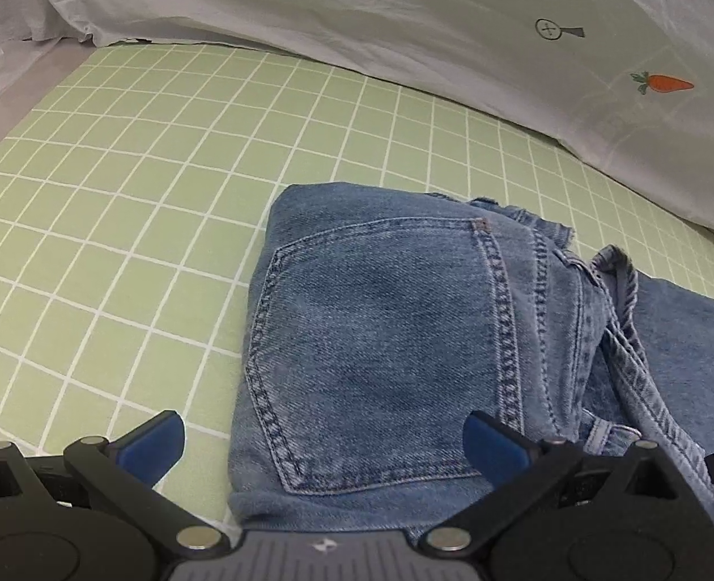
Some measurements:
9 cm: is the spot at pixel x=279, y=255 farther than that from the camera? Yes.
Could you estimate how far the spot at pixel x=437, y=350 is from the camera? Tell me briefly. Looking through the camera, the spot at pixel x=437, y=350 is about 20.5 cm away.
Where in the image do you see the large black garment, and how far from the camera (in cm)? No large black garment in view, so I can't say.
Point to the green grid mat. x=98, y=243
